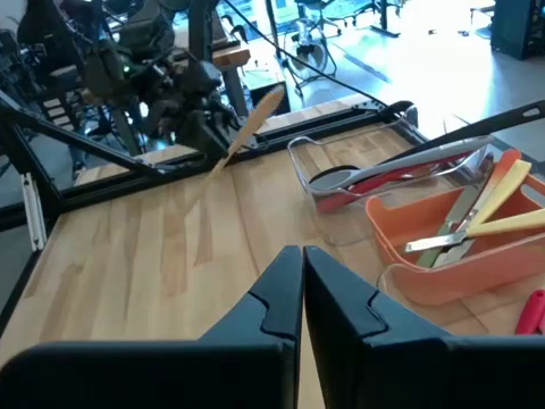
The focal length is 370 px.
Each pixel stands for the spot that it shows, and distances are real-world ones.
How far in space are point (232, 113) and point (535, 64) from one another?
3.303 metres

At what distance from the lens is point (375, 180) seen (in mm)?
541

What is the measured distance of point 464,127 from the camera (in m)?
0.481

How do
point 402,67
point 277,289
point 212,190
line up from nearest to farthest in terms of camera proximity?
point 277,289 → point 212,190 → point 402,67

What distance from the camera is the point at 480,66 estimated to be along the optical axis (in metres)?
3.067

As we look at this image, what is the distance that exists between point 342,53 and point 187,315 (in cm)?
413.6

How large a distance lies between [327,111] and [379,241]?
1.696 feet

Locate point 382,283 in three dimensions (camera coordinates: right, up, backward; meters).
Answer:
(0.136, -0.098, -0.458)

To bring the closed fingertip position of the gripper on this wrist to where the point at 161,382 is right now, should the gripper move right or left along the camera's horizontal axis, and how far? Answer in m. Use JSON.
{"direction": "left", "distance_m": 0.021}

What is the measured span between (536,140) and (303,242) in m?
2.222

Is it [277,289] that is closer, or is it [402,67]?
[277,289]

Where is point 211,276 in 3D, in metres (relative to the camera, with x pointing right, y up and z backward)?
(-0.087, -0.103, -0.531)

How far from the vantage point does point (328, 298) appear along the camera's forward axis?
7.7 cm

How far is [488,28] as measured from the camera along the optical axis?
3.464 metres

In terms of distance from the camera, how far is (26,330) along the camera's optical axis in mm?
517

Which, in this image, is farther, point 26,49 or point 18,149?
point 26,49

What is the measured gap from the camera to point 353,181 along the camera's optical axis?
544 mm

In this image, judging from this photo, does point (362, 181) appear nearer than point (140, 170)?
Yes

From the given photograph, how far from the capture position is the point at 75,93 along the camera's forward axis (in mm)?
1668

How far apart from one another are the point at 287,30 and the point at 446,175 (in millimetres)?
3623

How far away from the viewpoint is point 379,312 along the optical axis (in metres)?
0.067

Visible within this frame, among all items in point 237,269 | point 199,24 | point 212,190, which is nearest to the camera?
point 237,269

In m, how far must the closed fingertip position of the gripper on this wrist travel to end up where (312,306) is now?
0.020

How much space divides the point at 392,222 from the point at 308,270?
1.361ft

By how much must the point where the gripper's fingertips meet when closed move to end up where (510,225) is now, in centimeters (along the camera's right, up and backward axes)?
(25.3, -0.5, -29.8)

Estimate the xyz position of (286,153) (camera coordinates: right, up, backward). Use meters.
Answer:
(0.030, 0.106, -0.784)

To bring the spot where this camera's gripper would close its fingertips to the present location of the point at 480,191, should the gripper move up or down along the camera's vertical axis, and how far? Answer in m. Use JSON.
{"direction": "up", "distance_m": 0.035}
